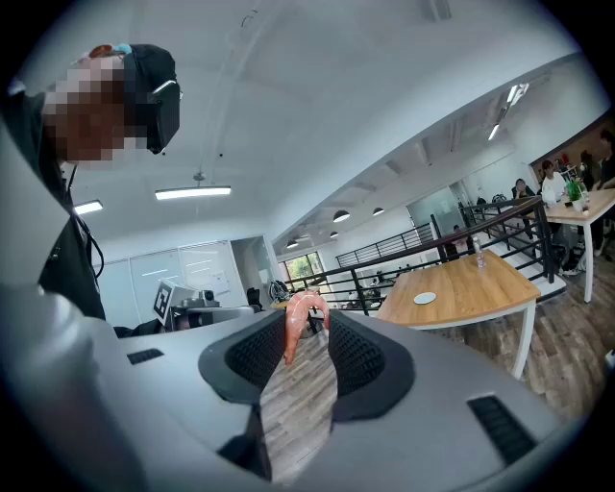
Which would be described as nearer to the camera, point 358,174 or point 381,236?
point 358,174

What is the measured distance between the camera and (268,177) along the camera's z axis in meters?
2.598

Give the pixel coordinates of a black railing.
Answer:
(432, 254)

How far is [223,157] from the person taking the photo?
1.755 m

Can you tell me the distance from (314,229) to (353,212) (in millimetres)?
1815

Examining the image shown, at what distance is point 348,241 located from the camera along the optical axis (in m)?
6.530

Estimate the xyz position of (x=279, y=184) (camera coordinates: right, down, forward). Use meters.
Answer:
(-0.507, -1.028, 2.404)

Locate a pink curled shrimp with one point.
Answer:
(303,315)

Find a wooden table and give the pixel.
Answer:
(480, 287)

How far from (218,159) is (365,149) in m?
1.970

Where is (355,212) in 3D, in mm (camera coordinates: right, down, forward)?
(1952, -1297, 5828)

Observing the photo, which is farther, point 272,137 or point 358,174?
point 272,137

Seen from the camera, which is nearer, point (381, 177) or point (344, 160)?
point (344, 160)

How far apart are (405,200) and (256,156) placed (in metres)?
4.978

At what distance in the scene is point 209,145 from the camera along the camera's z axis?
4.842ft

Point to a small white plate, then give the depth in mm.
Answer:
(425, 298), 617 mm

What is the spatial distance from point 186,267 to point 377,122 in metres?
3.031

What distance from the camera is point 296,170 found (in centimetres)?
202.4

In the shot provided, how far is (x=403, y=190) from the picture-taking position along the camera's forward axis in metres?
4.465

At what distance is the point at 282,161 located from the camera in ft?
7.315

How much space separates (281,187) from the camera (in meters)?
2.382
